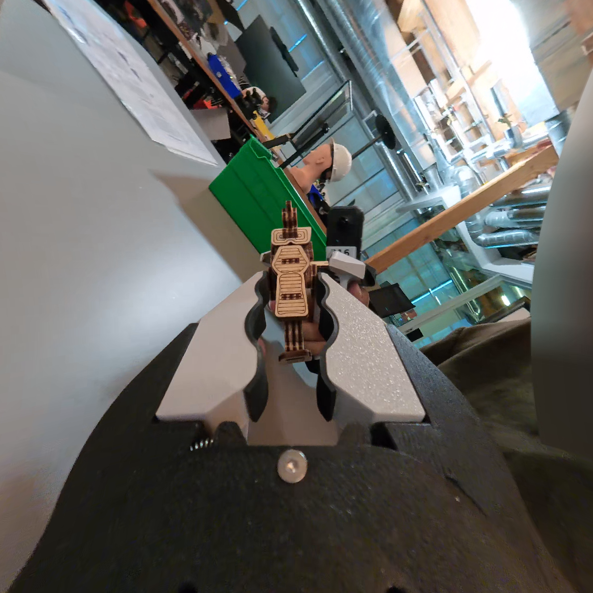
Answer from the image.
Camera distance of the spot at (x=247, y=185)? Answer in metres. about 0.386 m
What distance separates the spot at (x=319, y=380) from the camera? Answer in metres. about 0.324 m
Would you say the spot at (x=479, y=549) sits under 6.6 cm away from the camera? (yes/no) yes
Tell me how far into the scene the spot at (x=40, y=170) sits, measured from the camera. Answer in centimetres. about 15.5 cm
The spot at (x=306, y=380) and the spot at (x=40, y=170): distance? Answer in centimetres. about 29.9 cm
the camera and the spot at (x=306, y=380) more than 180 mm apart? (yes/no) yes
